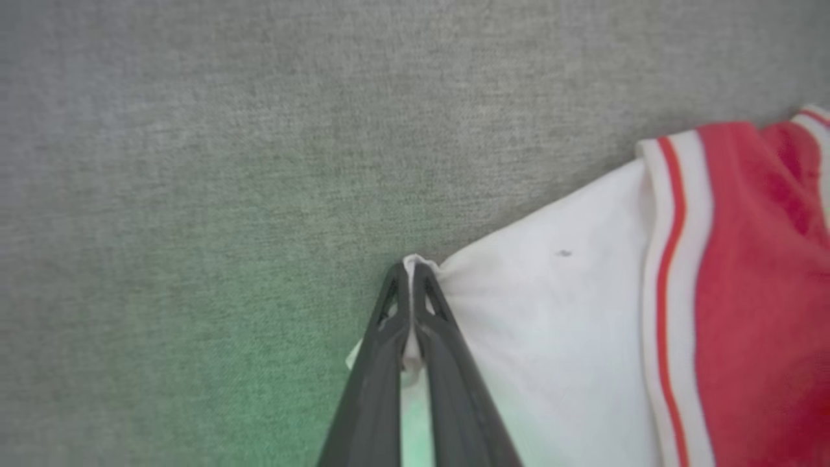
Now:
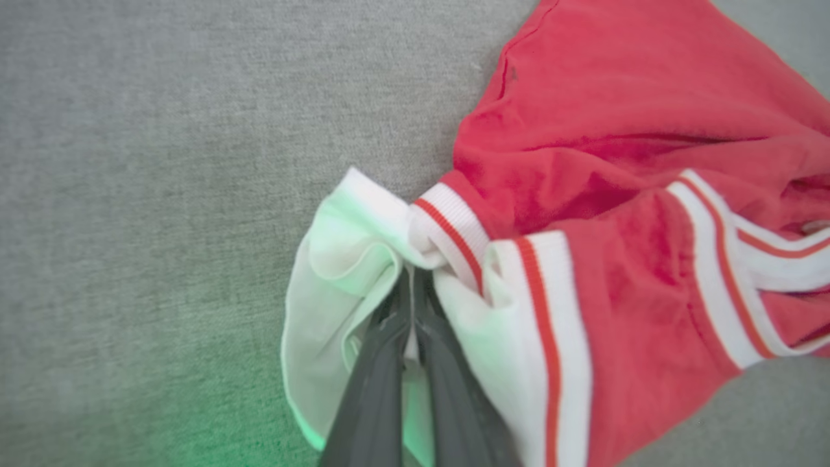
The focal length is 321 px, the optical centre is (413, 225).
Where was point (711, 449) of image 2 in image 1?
out of view
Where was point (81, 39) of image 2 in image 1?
[187, 152]
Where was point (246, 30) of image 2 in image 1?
[387, 148]
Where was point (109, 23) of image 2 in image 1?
[216, 123]
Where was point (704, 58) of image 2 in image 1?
out of view
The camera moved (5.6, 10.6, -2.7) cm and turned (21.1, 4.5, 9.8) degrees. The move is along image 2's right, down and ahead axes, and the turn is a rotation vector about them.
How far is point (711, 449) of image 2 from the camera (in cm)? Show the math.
Same point in image 1: out of view, so can't triangulate
Estimated depth: about 12.5 cm
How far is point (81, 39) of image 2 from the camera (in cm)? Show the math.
Same point in image 1: (187, 152)
Lens distortion: too large to triangulate
Estimated depth: about 12.5 cm
